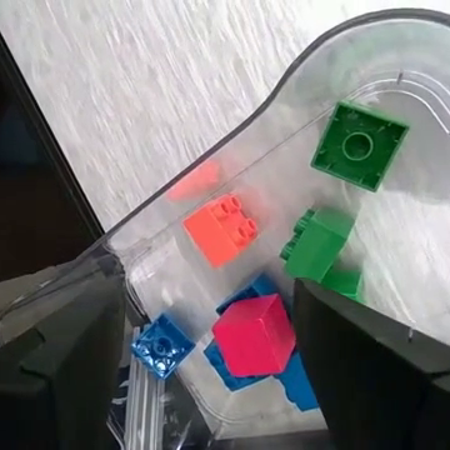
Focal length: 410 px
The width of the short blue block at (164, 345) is 0.033 meters.
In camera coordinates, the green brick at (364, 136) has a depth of 0.185 meters.
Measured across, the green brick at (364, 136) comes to 0.032 meters.
